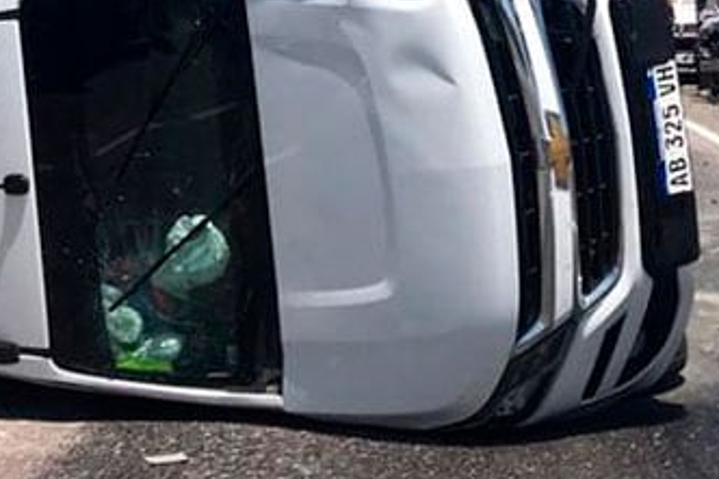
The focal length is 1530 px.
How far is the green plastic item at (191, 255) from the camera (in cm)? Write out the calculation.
Edge pixels: (204, 215), (176, 296)
Actual size ≈ 29.1 cm
Size in the image = √((204 − 176)² + (296 − 215)²) = 86 px
Depth = focal length × actual size / size in the image = 1530 × 29.1 / 86 = 517.7 cm
